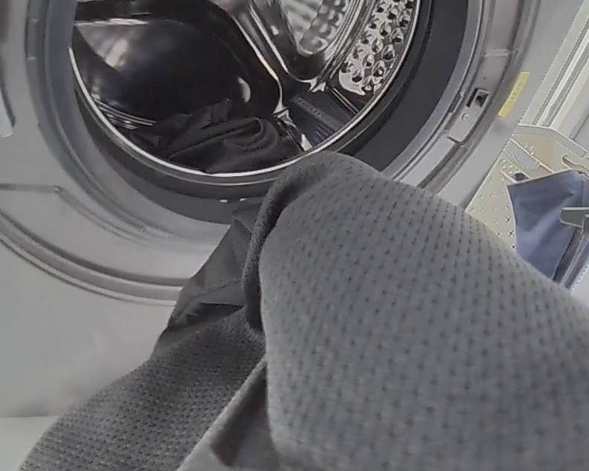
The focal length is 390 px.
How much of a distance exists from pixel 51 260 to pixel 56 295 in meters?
0.035

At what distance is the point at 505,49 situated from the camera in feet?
0.930

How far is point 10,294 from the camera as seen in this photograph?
0.864 feet

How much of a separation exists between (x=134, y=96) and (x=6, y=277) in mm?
326

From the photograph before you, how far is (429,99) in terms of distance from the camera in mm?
314

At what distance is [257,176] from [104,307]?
0.590ft

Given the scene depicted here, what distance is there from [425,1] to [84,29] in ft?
1.313

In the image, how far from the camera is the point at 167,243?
0.296 m

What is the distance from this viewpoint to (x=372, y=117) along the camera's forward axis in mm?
372

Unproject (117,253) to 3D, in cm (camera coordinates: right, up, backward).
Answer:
(-13.5, -1.8, -28.9)

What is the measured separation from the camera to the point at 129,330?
34.6 centimetres

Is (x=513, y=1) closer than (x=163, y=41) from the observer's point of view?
Yes

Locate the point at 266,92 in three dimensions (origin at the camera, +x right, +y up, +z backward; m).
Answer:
(-0.045, 0.216, -0.561)

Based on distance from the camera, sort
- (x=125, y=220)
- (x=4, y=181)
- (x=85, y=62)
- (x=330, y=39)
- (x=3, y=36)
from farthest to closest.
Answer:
(x=330, y=39), (x=85, y=62), (x=125, y=220), (x=4, y=181), (x=3, y=36)

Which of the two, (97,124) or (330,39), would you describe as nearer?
(97,124)

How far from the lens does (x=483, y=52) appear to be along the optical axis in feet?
0.922

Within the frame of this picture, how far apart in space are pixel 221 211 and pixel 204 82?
10.59 inches

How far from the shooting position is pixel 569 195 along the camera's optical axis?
52.6 cm

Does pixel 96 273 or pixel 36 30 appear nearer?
pixel 36 30

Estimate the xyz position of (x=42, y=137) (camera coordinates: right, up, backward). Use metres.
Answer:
(-0.144, 0.048, -0.194)

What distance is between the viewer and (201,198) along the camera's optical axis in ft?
1.104

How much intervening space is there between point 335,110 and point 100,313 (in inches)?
14.92

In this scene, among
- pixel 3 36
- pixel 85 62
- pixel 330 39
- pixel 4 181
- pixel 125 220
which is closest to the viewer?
pixel 3 36
